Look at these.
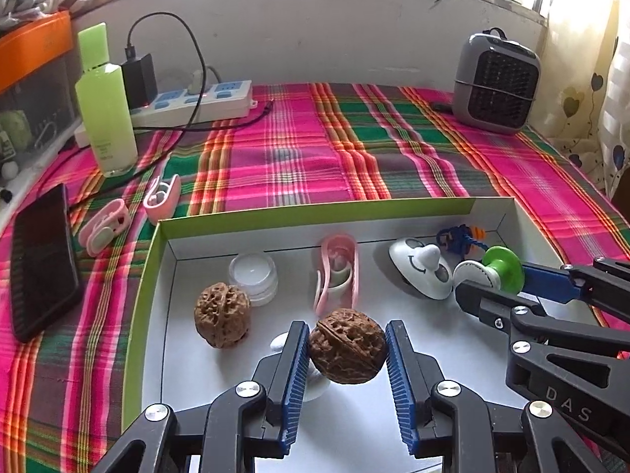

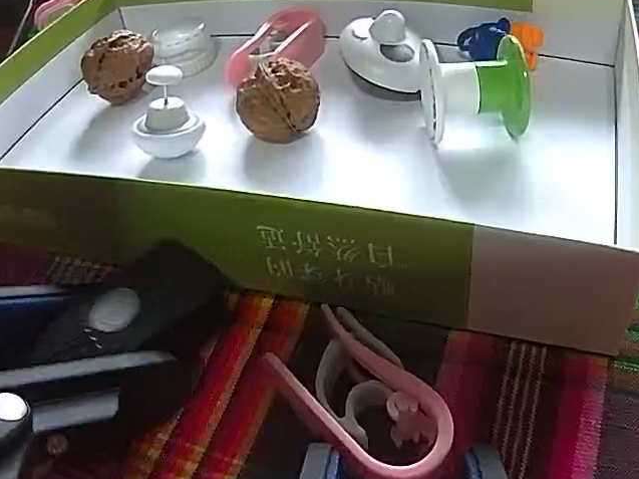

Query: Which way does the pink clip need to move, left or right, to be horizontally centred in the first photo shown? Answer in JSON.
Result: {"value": "right"}
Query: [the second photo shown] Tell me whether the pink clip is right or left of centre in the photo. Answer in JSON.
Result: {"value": "right"}
